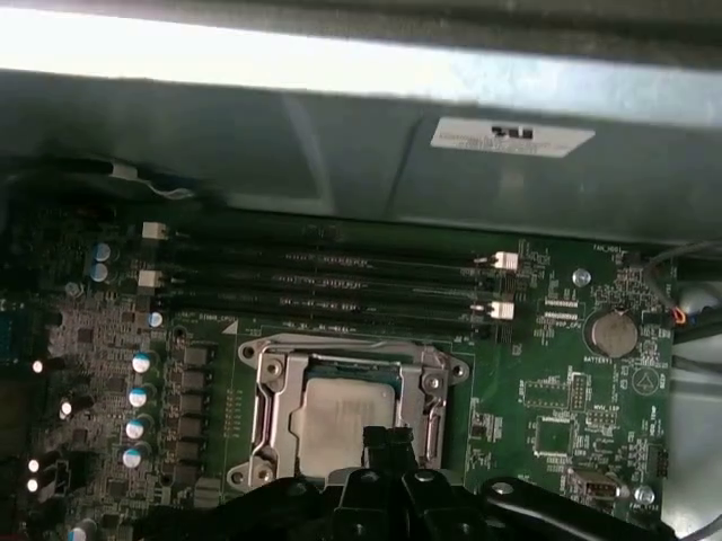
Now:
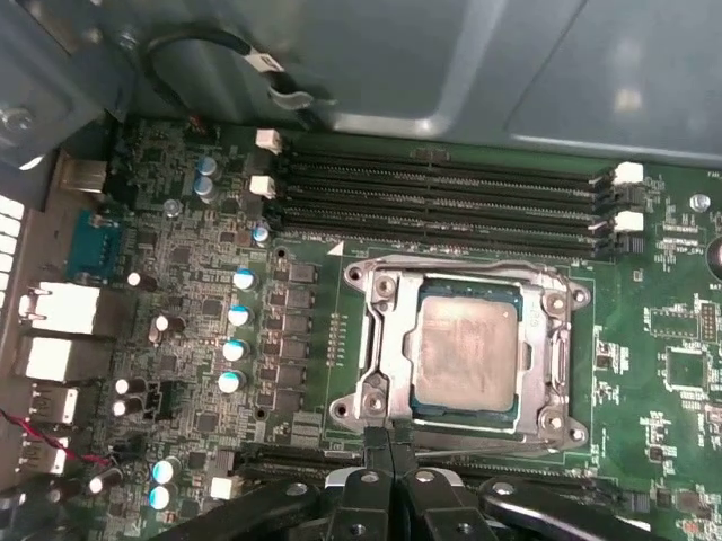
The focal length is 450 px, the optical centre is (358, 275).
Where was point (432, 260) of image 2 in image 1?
[320, 340]
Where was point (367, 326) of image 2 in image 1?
[257, 404]
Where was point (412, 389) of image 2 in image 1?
[297, 461]
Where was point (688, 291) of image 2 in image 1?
[563, 364]
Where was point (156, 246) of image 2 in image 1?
[61, 326]
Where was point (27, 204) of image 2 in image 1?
out of view
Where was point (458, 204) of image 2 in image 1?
[345, 284]
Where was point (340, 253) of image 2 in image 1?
[234, 331]
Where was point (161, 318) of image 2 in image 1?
[66, 401]
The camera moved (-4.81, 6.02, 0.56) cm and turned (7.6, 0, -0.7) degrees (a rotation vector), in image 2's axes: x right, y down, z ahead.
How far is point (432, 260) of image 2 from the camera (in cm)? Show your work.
Same point in image 1: (320, 340)
Lens distortion: small
Corrected for the turn = (320, 340) rotated by (-7.6, 0, 0.7) degrees = (318, 402)
Parallax in y = 402 − 260 = 142 px
Pixels from centre = 402 − 275 = 127 px
Depth = (focal length × move down − pixels from centre × move ahead) / parallax = (450 × 6.02 − 127 × 0.56) / 142 = (2709 − 71.12) / 142 = 2637.88 / 142 = 18.6 cm
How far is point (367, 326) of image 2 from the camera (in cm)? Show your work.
Same point in image 1: (257, 404)
Lens distortion: small
Corrected for the turn = (257, 404) rotated by (-7.6, 0, 0.7) degrees = (250, 470)
Parallax in y = 470 − 326 = 144 px
Pixels from centre = 470 − 275 = 195 px
Depth = (focal length × move down − pixels from centre × move ahead) / parallax = (450 × 6.02 − 195 × 0.56) / 144 = (2709 − 109.2) / 144 = 2599.8 / 144 = 18.1 cm
